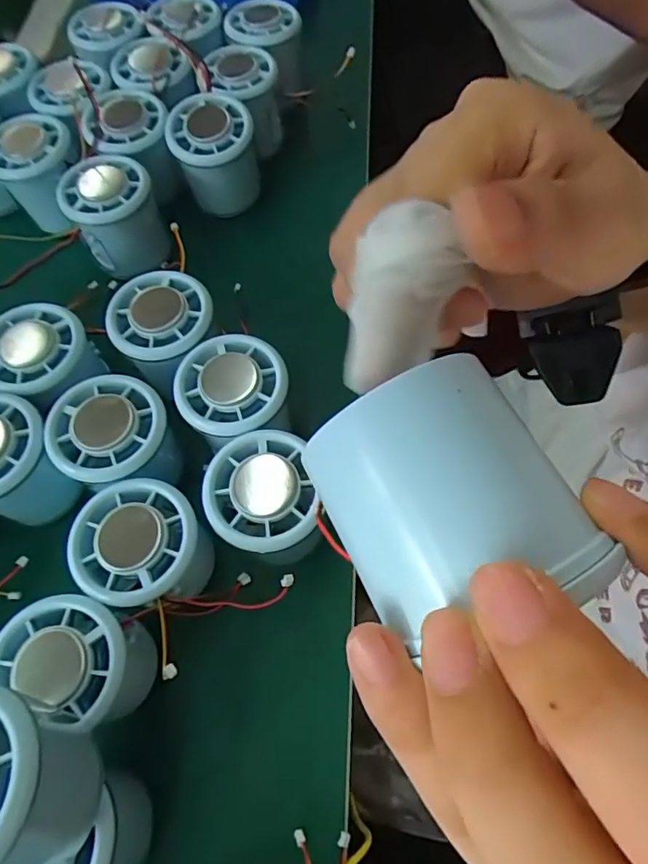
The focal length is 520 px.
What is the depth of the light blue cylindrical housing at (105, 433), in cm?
27.6
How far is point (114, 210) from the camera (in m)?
0.322
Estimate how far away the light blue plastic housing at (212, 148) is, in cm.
37.0
